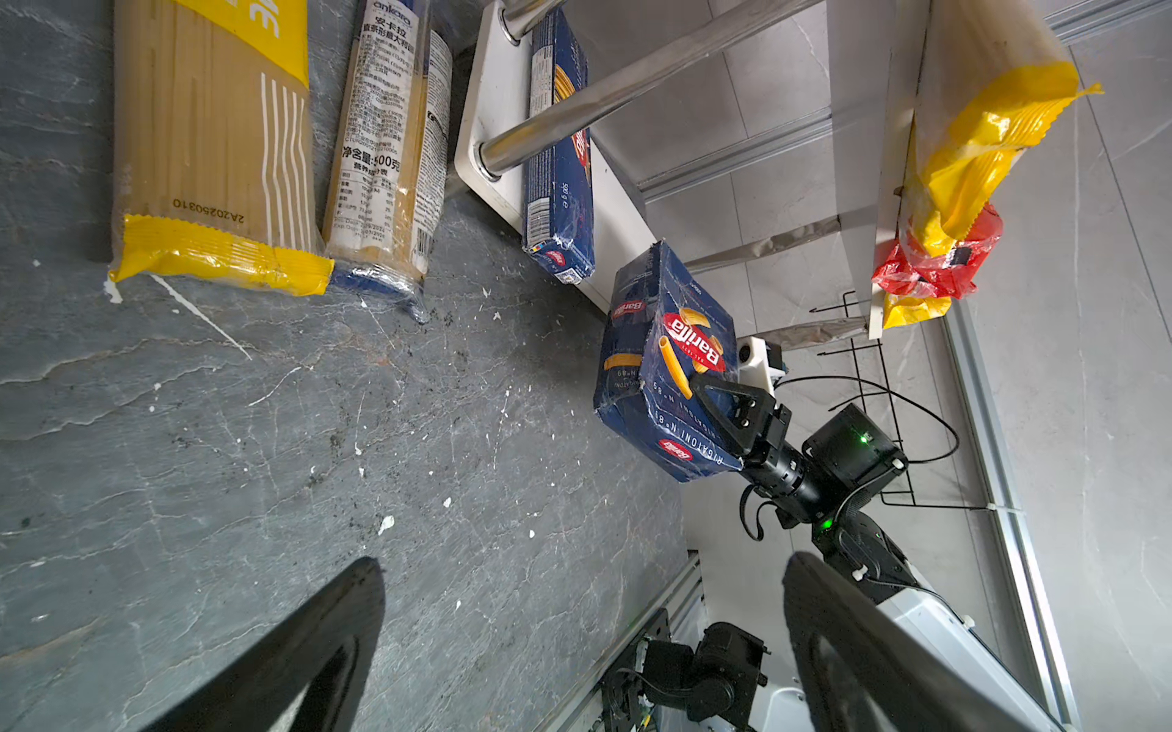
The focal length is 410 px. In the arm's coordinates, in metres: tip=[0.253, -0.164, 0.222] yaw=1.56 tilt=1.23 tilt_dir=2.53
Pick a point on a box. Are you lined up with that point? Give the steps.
Box: at (669, 333)
Spot straight below the gripper: (205, 567)
Offset right in the image ≈ 0.250 m
Offset up in the image ≈ 0.179 m
Image right, in the arm's axes = (cos(yaw), sin(yaw)) = (cos(1.56), sin(1.56)) = (0.011, 1.000)
Image up, in the arm's axes = (-sin(yaw), cos(yaw)) = (-1.000, 0.011)
Move = offset right × image right + offset up × image up = 0.250 × (0.011, 1.000) + 0.179 × (-1.000, 0.011) = (-0.176, 0.252) m
Target = tip + move = (0.253, -0.164) + (-0.176, 0.252) = (0.077, 0.088) m
Length of the move = √((-0.176)² + 0.252²) = 0.307 m
Lined up (within 0.02 m)? 0.307 ≥ 0.02, so no
